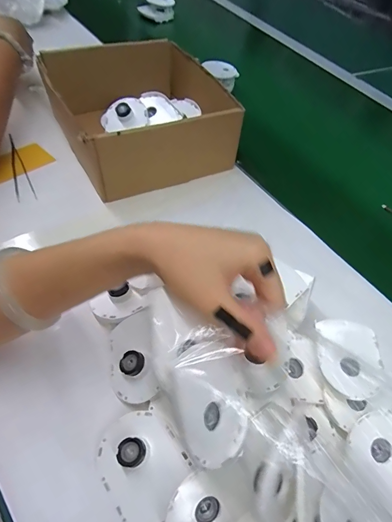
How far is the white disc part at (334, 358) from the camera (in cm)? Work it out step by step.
Edges: (348, 321), (349, 400)
True size ≈ 7.0 cm
Size in pixels = √((349 − 348)² + (400 − 321)²) = 79 px
Focal length ≈ 360 px
Depth = focal length × true size ÷ size in pixels = 360 × 7.0 ÷ 79 = 31.9 cm
